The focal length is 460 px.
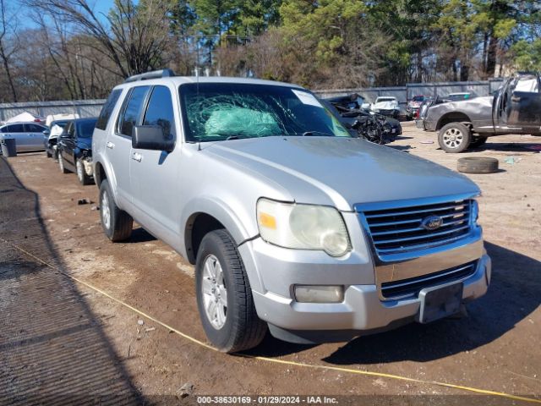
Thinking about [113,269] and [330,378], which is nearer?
[330,378]

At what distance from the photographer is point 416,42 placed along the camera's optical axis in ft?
139

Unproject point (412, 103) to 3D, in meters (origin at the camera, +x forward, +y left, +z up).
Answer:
(31.98, -9.97, 6.95)

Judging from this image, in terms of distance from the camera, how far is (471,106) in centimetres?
1245

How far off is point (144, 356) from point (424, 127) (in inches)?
494

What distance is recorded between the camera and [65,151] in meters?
11.7

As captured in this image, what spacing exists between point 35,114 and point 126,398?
1319 inches

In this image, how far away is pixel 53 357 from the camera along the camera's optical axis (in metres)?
3.19

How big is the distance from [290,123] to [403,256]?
1.90m

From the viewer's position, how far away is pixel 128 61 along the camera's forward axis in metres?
29.8

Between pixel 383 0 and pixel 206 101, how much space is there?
3845 cm

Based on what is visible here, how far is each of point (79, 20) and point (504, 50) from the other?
35422mm

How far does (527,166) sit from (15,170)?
14407mm

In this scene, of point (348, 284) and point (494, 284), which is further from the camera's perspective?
point (494, 284)

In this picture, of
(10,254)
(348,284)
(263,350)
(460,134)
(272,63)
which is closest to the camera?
(348,284)

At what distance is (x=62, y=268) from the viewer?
4941 mm

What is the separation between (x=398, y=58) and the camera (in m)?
40.5

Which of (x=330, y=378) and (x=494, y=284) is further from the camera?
(x=494, y=284)

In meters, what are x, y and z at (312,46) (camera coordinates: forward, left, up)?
(37.69, -3.45, 12.86)

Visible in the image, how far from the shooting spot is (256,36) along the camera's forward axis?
40.9 meters

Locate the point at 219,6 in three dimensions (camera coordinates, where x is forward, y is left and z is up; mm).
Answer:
(43594, 4877, 18744)

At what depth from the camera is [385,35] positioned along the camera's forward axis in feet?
127

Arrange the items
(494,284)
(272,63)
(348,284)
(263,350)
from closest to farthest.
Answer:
(348,284) → (263,350) → (494,284) → (272,63)
